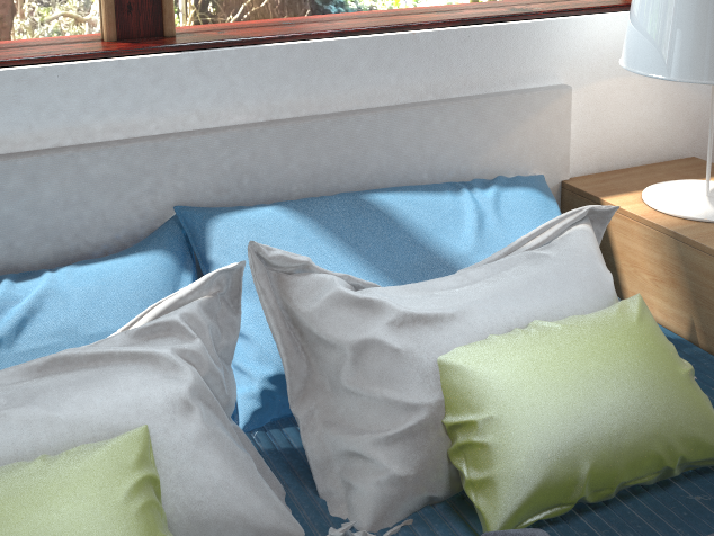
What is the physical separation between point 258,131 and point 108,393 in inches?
27.7

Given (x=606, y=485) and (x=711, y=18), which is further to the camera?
(x=711, y=18)

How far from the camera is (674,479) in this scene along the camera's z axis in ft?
5.39

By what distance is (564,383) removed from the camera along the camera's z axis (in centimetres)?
156

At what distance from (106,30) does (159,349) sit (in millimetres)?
751

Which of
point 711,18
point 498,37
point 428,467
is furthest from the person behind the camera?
point 498,37

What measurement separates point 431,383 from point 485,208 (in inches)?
23.9

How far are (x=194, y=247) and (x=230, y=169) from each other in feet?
0.61

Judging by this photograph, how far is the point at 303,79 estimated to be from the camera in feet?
6.68

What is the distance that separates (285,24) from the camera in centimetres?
212

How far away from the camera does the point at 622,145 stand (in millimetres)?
2466

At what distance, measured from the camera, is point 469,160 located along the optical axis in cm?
224

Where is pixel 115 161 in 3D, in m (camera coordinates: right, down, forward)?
(-0.47, -0.20, 1.89)

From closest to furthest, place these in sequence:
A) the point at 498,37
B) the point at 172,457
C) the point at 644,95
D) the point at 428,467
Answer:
the point at 172,457 < the point at 428,467 < the point at 498,37 < the point at 644,95

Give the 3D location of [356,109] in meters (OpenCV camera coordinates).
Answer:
(0.00, -0.34, 2.11)

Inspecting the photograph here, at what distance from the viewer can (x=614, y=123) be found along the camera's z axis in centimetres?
243

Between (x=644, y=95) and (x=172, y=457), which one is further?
(x=644, y=95)

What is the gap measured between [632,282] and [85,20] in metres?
1.30

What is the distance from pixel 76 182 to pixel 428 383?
78cm

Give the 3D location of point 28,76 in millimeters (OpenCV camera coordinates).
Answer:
(-613, -355, 1802)

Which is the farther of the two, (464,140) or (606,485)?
(464,140)

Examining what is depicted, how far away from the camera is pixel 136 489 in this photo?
1359 millimetres

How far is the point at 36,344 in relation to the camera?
1653 mm
